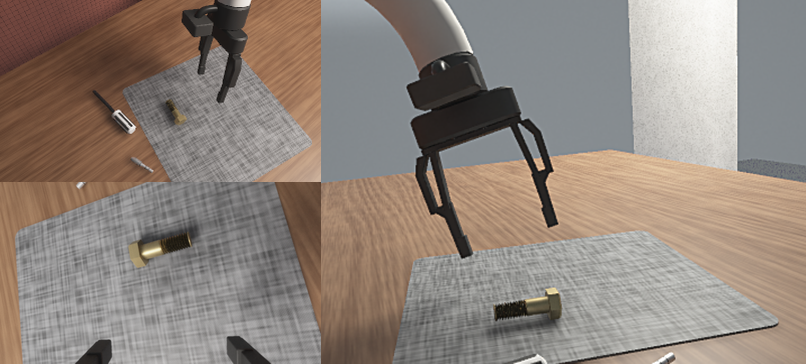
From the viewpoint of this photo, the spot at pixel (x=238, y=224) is twenty centimetres away.
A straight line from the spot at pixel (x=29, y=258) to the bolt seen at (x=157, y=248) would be nineteen centimetres long.
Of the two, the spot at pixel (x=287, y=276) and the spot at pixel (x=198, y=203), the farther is the spot at pixel (x=198, y=203).
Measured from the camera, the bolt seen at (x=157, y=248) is twenty centimetres away.
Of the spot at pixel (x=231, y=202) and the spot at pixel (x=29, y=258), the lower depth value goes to the spot at pixel (x=231, y=202).
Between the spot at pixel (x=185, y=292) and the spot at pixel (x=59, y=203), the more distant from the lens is the spot at pixel (x=59, y=203).
